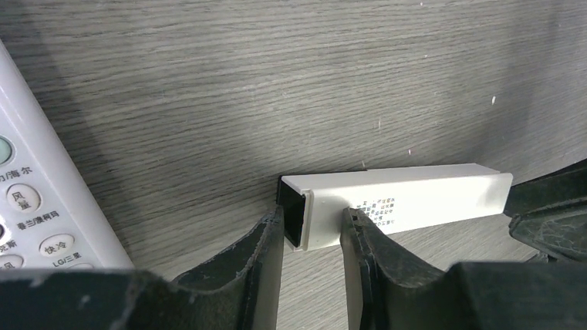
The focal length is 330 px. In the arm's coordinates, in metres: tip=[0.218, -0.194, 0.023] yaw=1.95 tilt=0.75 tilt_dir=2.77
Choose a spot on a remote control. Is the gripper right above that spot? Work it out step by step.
Remote control: at (55, 230)
Spot straight below the gripper: (316, 214)
Offset right in the picture ~ -0.090 m
Offset up in the picture ~ 0.021 m, ignoring height (the point only appears below the landing spot because of the viewpoint)
Picture right, in the arm's axes = (cos(yaw), sin(yaw)) = (cos(1.95), sin(1.95)) = (-0.370, 0.929)
Picture up, in the arm's axes = (-sin(yaw), cos(yaw)) = (-0.929, -0.370)
Move = offset right * picture right + offset up * picture up = -0.090 * (-0.370, 0.929) + 0.021 * (-0.929, -0.370) = (0.014, -0.091) m
New position = tip + move = (0.218, -0.194) + (0.014, -0.091) = (0.232, -0.285) m
Length of the move = sqrt(0.014**2 + (-0.091)**2) = 0.092 m
Lined up (within 0.02 m)? 0.092 >= 0.02, so no
